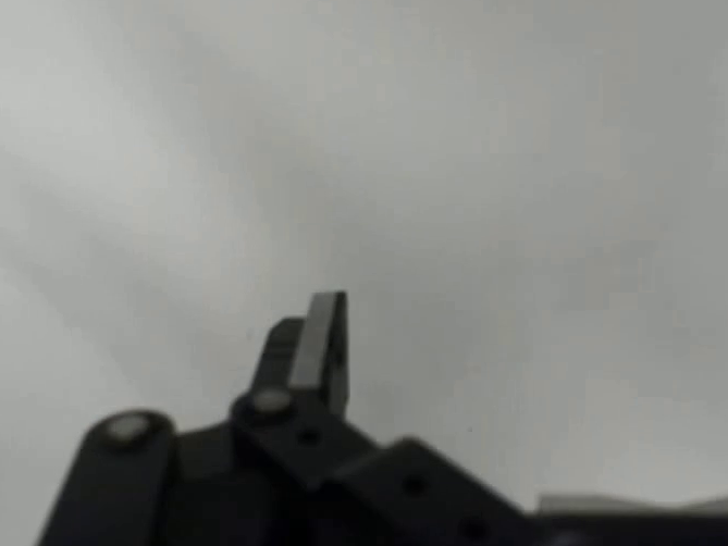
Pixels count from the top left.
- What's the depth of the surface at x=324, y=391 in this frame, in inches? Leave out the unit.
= 5.0
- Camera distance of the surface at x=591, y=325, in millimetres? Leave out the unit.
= 310
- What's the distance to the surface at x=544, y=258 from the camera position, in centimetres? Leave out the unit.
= 29.8
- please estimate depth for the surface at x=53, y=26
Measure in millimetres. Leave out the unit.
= 257
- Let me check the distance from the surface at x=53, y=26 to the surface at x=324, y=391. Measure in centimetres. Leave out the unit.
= 18.6
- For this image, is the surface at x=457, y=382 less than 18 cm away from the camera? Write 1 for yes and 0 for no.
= 0
